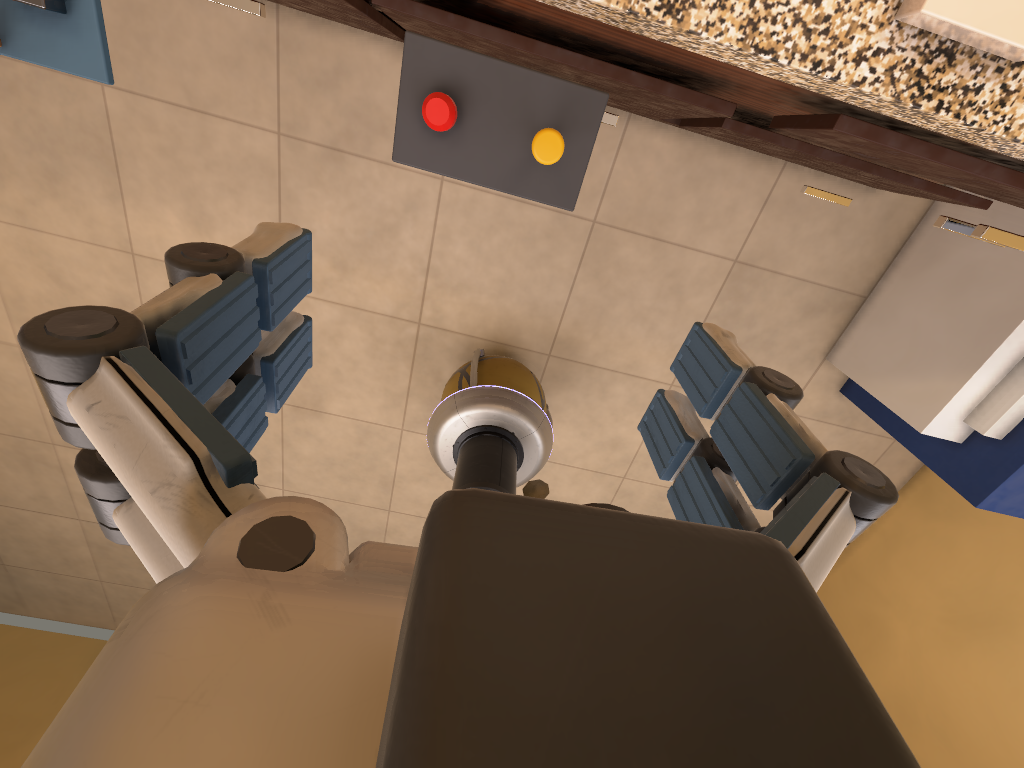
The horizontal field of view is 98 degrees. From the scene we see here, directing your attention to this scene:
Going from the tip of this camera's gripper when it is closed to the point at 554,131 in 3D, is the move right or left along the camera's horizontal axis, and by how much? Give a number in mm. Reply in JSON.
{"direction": "right", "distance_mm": 32}

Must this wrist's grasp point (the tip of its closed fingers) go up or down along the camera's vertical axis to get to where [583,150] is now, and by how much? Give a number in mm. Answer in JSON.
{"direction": "up", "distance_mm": 177}

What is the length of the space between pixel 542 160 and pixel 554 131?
19 millimetres

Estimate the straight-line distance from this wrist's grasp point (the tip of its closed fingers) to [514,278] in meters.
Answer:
1.276

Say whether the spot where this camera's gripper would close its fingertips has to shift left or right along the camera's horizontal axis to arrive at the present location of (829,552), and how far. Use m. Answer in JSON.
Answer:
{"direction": "right", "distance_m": 0.061}

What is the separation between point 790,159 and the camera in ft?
3.568

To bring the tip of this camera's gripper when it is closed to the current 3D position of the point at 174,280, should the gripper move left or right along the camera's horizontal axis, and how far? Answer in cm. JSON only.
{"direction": "left", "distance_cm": 6.8}

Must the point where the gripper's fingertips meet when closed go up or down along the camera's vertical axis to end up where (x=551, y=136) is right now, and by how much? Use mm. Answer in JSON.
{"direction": "up", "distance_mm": 150}

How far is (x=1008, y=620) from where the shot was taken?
1.366m

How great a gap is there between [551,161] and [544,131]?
0.019m

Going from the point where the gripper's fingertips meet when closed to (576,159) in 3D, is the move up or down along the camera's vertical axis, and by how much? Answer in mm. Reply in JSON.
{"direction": "up", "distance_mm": 172}

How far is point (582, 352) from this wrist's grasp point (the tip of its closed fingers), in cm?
138.4

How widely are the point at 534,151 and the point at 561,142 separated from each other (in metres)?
0.019

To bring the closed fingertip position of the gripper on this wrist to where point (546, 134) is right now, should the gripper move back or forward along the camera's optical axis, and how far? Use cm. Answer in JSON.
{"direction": "forward", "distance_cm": 14.4}

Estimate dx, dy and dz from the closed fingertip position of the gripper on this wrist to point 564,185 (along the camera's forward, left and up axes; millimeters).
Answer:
(227, -49, 155)

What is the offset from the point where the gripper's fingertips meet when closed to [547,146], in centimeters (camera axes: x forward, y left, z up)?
(14.8, -2.8, 14.5)

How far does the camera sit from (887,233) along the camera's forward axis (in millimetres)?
1288

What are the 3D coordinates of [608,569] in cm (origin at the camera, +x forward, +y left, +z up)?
(3.1, -0.7, -1.3)

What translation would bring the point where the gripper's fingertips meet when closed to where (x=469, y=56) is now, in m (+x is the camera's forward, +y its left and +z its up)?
(0.184, 0.028, 0.232)

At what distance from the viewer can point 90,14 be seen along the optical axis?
1.128 feet
